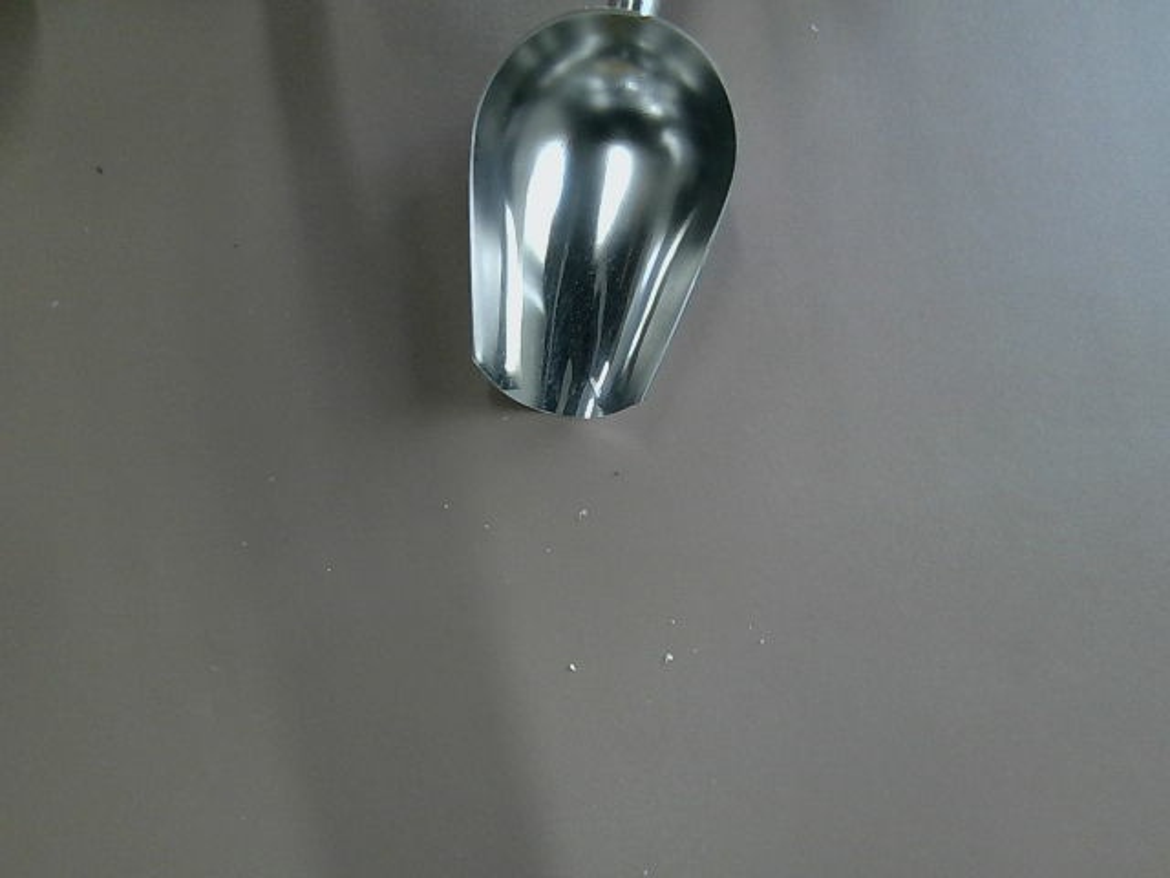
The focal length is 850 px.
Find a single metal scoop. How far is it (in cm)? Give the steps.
Position in the image: (595, 236)
Opposite edges: (468, 209), (723, 209)
Size in pixels = 723 - 468 = 255 px
Real size ~ 9.5 cm
Depth = focal length * real size / size in pixels = 850 * 9.5 / 255 = 31.7 cm
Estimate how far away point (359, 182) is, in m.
0.349
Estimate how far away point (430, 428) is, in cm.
34.8
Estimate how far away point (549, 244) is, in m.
0.323
